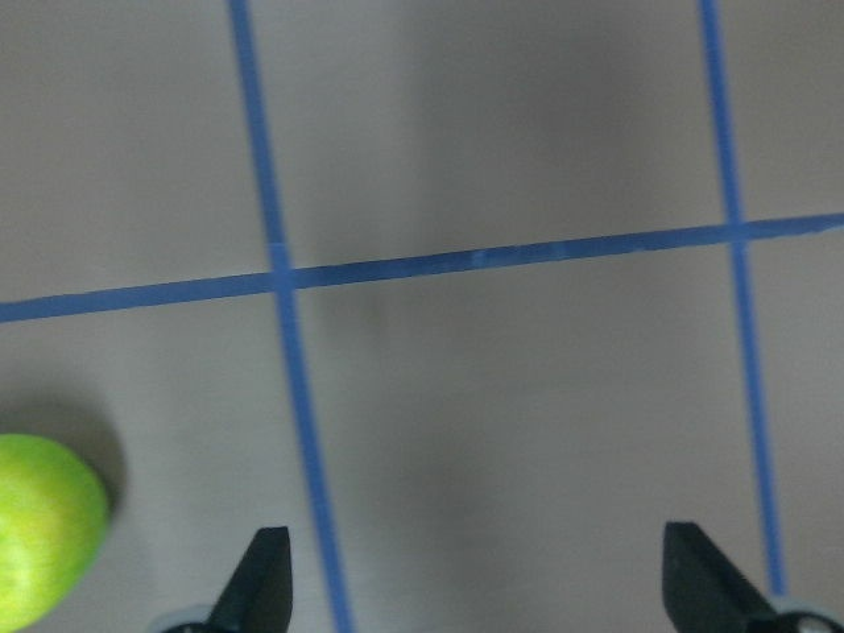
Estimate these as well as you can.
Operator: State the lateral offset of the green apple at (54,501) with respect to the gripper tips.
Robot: Left by 177 mm.
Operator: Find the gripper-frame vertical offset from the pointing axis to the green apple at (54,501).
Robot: Down by 35 mm.
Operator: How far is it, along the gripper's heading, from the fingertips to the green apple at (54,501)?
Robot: ~104 mm.
